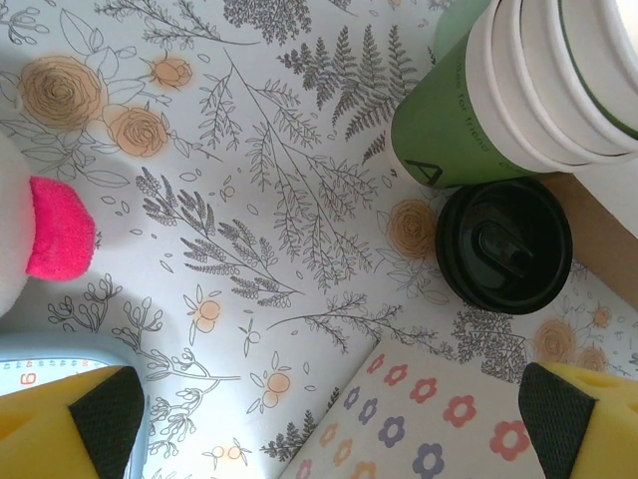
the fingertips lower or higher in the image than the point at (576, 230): Lower.
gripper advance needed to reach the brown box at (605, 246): 0.172 metres.
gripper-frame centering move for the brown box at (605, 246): Right 0.196 metres / down 0.050 metres.
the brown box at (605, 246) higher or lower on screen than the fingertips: Higher.
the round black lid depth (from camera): 0.259 metres.
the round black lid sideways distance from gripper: Right 0.119 metres.
